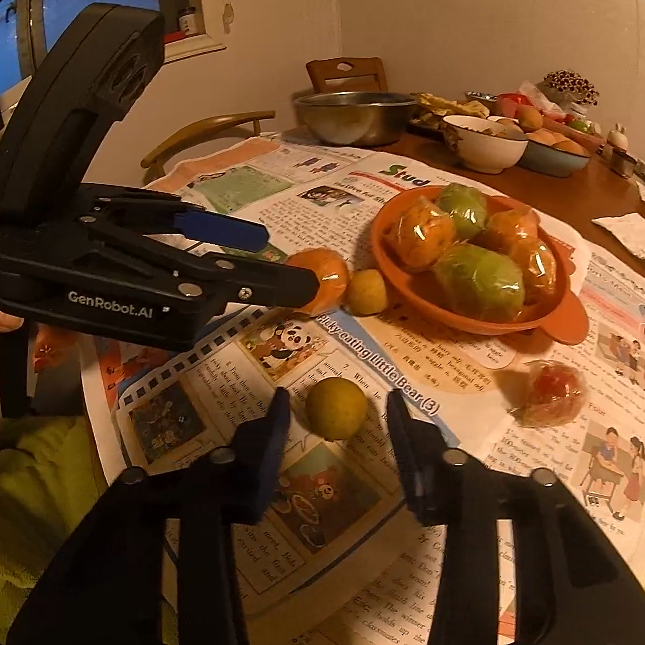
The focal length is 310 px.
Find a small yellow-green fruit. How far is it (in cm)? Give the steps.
Location: (337, 401)
Opposite edges: (305, 408), (367, 408)
Span in the image = 367 - 305 = 62 px
Real span ≈ 2.5 cm
Depth = focal length · real span / span in the image = 310 · 2.5 / 62 = 12.5 cm
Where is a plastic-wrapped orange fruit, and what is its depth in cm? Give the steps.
Location: (326, 262)
Opposite edges: (313, 248), (326, 311)
Span in the image = √((326 - 313)² + (311 - 248)²) = 64 px
Real span ≈ 3.4 cm
Depth = focal length · real span / span in the image = 310 · 3.4 / 64 = 16.5 cm
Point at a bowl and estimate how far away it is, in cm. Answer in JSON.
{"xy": [340, 118], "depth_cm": 34.1}
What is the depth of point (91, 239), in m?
0.073
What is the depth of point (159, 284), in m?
0.076
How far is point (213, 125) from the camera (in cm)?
82.1
